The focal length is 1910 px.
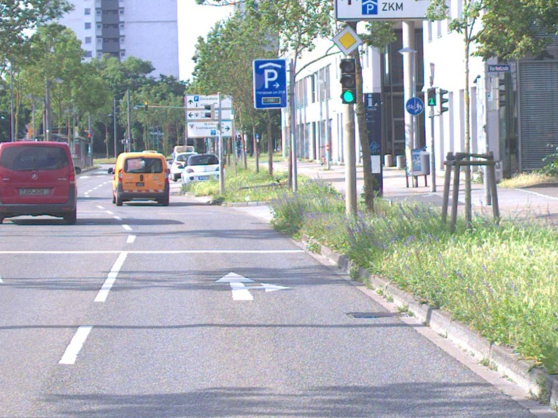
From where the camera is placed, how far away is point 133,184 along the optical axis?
59793 mm

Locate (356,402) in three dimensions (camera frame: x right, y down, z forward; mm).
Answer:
(487, 1203, 11937)

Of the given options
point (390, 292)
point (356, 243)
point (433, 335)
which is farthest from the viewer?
point (356, 243)

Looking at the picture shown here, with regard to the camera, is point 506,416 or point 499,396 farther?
point 499,396

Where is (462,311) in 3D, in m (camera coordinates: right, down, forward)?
(1.58, 0.88, 16.42)

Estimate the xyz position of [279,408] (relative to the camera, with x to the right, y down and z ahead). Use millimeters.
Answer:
(1, 1207, 11594)

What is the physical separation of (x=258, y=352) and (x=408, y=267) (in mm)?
6670

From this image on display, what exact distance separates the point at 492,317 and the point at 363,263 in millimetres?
10069

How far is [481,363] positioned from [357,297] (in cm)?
666

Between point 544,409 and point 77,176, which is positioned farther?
point 77,176

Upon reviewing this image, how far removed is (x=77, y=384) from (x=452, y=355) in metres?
3.27

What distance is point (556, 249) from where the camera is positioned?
65.9 feet

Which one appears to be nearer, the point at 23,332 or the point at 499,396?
the point at 499,396

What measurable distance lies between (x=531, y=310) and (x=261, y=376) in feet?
7.72

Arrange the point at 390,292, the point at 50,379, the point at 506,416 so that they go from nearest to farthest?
the point at 506,416
the point at 50,379
the point at 390,292

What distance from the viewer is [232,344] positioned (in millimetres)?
15575

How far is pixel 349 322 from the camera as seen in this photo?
17931mm

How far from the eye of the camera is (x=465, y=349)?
15134mm

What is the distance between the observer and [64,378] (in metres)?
13.2

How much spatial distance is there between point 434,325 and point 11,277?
8.41 meters

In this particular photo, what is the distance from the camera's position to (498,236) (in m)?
22.8

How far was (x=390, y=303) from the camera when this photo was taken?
1989 centimetres

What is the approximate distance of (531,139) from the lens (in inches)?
2442
